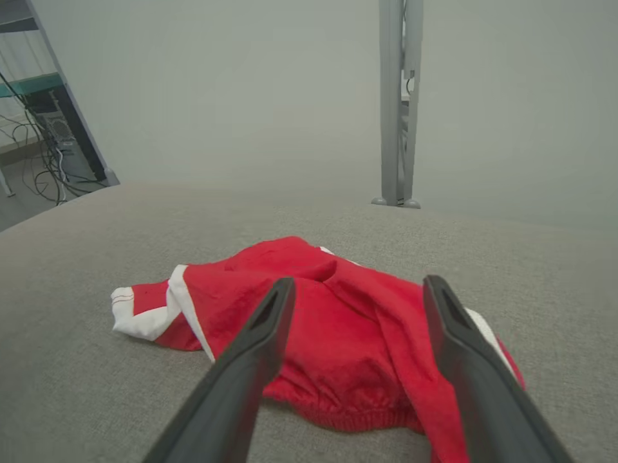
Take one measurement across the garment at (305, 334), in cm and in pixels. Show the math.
True size: about 9.3 cm
Edges: (280, 400), (336, 257)
Size in pixels = sqrt((336 - 280)^2 + (400 - 257)^2) = 154 px
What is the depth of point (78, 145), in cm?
156.9
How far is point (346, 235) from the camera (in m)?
0.374
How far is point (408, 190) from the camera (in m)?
0.744
